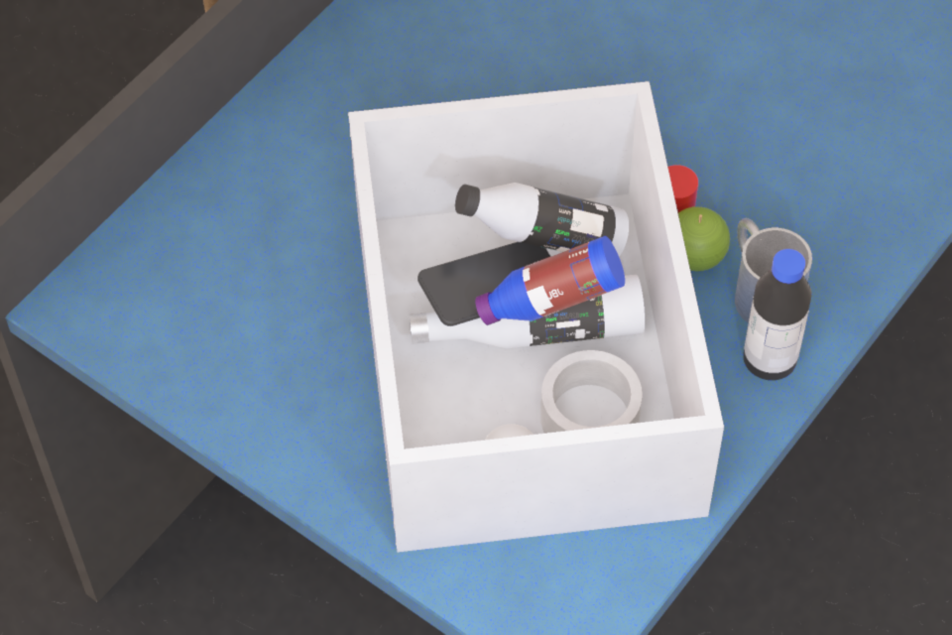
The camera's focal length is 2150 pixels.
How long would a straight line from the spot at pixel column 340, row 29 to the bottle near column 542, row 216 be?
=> It's about 0.43 m.
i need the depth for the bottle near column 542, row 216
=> Depth: 2.10 m.
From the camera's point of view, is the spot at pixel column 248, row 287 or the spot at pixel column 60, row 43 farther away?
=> The spot at pixel column 60, row 43 is the more distant one.
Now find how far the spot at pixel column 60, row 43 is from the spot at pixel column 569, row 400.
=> Around 1.41 m, point to point.
